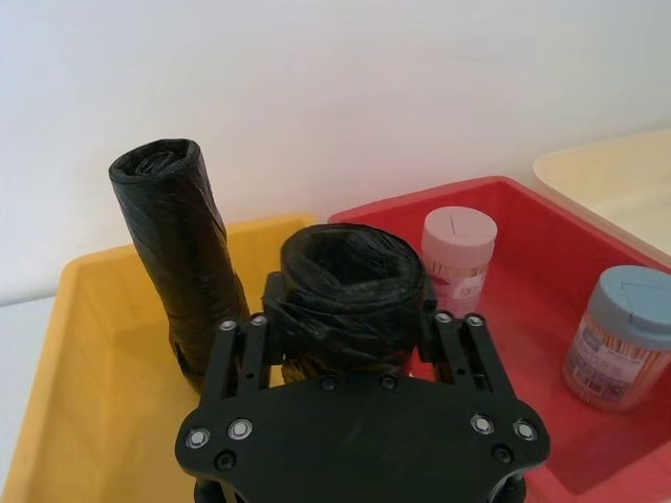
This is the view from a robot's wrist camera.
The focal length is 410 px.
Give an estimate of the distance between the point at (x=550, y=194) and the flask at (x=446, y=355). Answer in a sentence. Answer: I don't see any flask in this image.
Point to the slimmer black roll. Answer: (x=173, y=236)
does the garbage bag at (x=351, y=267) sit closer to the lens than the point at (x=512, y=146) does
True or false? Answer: true
